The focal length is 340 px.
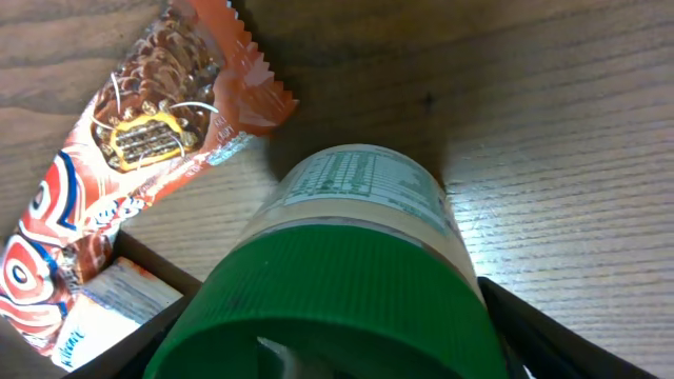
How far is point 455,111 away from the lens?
0.113 meters

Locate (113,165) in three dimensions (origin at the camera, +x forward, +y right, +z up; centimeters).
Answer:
(11.6, -7.5, 0.8)

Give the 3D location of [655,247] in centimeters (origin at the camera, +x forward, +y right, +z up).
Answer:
(12.0, 11.4, -2.1)

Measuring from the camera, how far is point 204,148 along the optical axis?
11.3cm

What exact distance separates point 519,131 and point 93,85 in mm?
156

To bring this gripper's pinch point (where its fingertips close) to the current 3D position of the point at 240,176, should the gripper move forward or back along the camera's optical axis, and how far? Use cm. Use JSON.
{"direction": "forward", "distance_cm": 4.0}

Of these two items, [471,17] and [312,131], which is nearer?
[471,17]

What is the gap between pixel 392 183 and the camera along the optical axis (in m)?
0.093

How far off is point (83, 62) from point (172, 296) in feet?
0.338

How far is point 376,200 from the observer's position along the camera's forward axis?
83 millimetres

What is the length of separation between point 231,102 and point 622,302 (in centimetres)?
16.2

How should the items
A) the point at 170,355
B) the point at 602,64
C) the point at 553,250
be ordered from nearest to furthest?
the point at 170,355
the point at 602,64
the point at 553,250

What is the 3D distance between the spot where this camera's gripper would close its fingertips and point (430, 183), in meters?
0.051

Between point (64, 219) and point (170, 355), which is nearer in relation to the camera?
point (170, 355)

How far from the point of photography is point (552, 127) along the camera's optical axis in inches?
4.34

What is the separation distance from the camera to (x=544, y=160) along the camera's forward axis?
0.376ft

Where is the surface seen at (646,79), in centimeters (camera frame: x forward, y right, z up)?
(10.1, 9.3, 3.2)

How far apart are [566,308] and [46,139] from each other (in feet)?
0.734

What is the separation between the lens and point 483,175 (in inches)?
4.71

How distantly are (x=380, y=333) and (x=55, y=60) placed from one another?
0.153 meters

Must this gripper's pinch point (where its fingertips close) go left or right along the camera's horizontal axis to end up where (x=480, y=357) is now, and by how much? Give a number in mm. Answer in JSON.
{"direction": "right", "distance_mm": 25}

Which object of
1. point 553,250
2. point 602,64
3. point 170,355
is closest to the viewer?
point 170,355

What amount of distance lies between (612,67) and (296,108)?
0.099 m

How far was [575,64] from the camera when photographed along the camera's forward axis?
0.103 metres

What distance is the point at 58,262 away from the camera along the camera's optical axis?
0.416 ft

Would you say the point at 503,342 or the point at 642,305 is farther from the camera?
the point at 642,305

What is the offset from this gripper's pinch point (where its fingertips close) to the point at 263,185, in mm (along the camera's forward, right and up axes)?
(40, -27, 36)
